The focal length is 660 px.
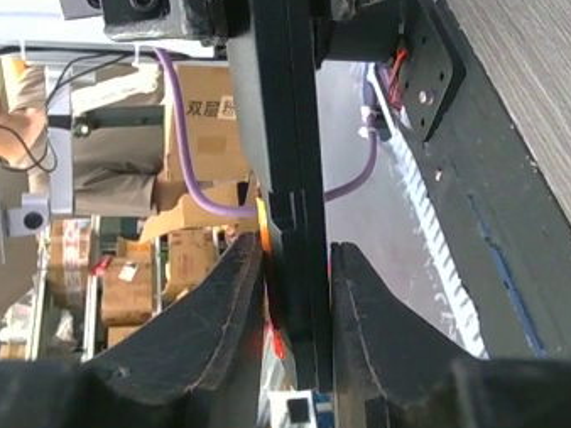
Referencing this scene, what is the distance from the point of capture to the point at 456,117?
0.41m

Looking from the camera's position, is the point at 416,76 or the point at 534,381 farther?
the point at 416,76

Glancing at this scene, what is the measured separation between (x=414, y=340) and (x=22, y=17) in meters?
0.39

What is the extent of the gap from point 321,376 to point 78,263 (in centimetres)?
395.9

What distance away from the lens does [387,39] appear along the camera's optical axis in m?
0.46

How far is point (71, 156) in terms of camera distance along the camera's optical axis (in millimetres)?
839

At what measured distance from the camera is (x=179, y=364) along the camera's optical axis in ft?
0.26

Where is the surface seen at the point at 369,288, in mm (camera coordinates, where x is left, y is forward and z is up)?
(-14, 108, -12)

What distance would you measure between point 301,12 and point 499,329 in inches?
12.38

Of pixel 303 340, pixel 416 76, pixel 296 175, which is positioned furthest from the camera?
pixel 416 76

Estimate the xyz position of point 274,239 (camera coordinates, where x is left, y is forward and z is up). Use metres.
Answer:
(0.002, 0.118, -0.004)

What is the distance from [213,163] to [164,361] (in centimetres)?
97.5

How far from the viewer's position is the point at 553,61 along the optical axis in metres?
0.32

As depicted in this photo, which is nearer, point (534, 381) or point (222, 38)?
point (534, 381)

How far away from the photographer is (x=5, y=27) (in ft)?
1.36

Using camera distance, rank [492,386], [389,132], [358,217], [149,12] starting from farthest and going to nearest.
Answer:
[358,217]
[389,132]
[149,12]
[492,386]

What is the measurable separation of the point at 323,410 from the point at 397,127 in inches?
13.63

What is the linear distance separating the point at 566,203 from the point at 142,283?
360.8 cm

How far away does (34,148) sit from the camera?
2.677 ft

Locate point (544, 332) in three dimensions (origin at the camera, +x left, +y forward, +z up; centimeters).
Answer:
(-12.9, 32.7, -5.8)

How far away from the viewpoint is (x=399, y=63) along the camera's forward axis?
0.47m

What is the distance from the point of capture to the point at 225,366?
7.7 cm

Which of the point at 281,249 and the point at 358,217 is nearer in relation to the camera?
the point at 281,249
